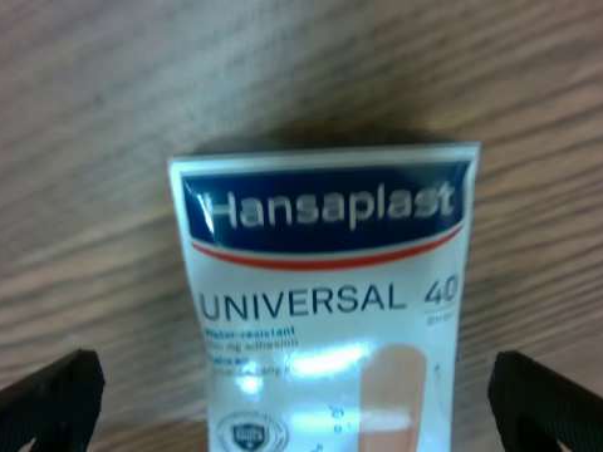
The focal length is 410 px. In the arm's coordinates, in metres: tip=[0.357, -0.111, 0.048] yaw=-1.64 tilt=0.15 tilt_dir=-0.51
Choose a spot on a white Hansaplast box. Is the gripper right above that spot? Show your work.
White Hansaplast box: pixel (324, 289)
Where the gripper would land: (286, 335)
Offset right in the picture ~ 0.010 m
Offset up in the picture ~ 0.013 m
Picture right, in the arm's axes = (cos(yaw), sin(yaw)) = (cos(-1.64), sin(-1.64)) = (-0.069, -0.998)
Picture up, in the arm's axes = (-sin(yaw), cos(yaw)) = (0.998, -0.069)
Move = offset right * picture right + offset up * picture up = 0.010 * (-0.069, -0.998) + 0.013 * (0.998, -0.069) = (0.012, -0.011) m
New position = tip + move = (0.357, -0.111) + (0.012, -0.011) = (0.369, -0.122) m
Distance to move = sqrt(0.012**2 + (-0.011)**2) = 0.016 m
Lined up (within 0.02 m)? 0.016 < 0.02, so yes
